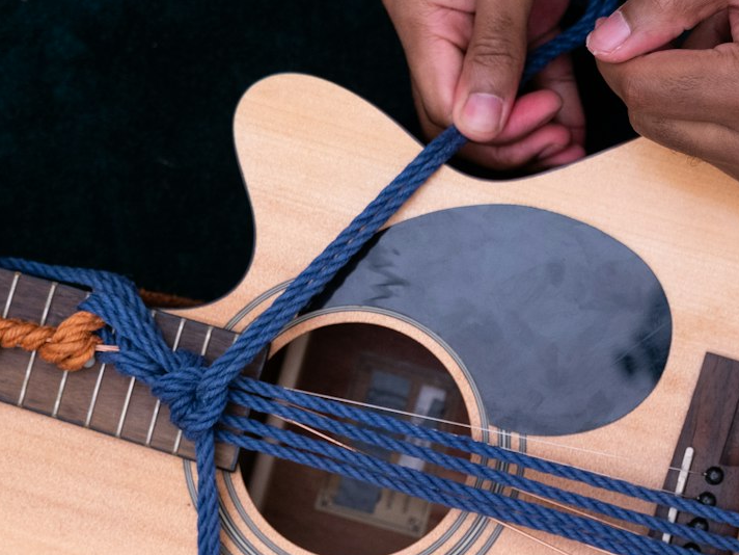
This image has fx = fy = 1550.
Q: What is the real-world size of the fret wire seen at (157, 398) at its longest? No need to be exact.
A: 6 cm
Q: What width must the gripper clear to close on the rope knot seen at (192, 396)? No need to be exact.
A: 3 cm
